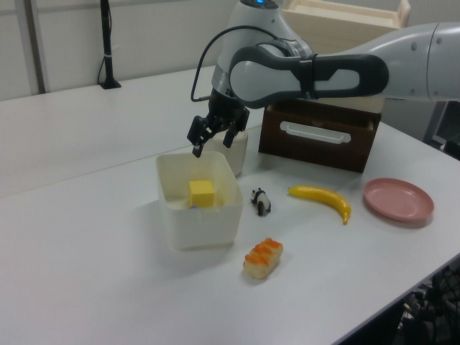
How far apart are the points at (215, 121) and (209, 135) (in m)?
0.032
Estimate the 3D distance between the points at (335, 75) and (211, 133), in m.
0.348
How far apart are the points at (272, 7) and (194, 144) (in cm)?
31.1
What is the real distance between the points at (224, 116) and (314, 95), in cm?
26.3
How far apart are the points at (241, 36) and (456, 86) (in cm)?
36.0
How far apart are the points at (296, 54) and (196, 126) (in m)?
0.261
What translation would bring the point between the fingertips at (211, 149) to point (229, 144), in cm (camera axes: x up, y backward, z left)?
1.2, -1.6, -4.1
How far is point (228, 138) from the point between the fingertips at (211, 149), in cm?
4.9
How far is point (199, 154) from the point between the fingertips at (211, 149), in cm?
4.9
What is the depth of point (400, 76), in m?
0.614
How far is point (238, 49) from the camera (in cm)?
78.7
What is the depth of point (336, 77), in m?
0.635
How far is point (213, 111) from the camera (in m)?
0.891
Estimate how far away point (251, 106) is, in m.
0.735
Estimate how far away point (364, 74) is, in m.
0.617
